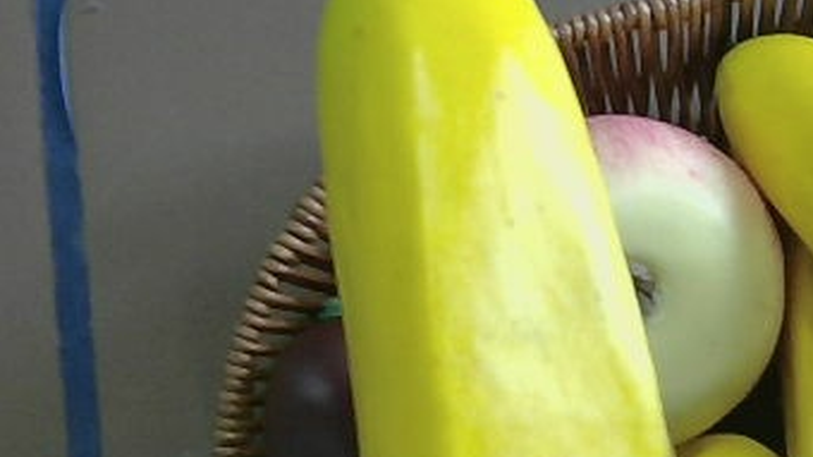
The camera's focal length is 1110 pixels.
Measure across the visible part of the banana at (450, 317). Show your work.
True span ≈ 3.6 cm
Edges: (346, 328), (634, 300)
Span in the image = √((634 - 346)² + (328 - 300)²) = 289 px
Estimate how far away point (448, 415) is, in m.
0.126
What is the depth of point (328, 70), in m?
0.153
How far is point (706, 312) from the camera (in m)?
0.239
